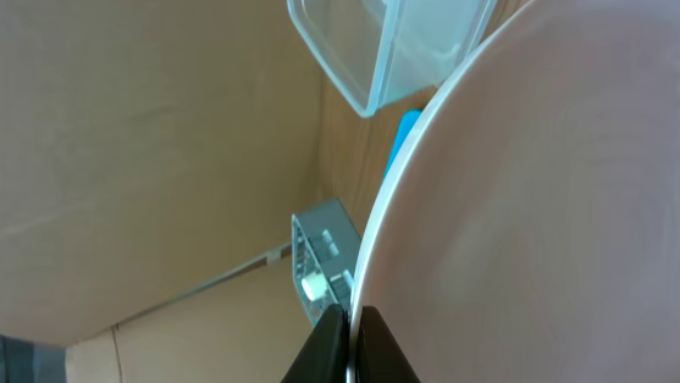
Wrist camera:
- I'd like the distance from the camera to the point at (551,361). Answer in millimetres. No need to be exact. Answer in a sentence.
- I'd say 136 millimeters.
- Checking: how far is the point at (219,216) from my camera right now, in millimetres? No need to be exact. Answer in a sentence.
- I'd say 910 millimeters.
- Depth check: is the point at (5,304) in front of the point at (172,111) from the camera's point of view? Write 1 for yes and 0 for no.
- 0
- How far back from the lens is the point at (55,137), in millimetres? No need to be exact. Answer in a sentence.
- It's 544 millimeters away.
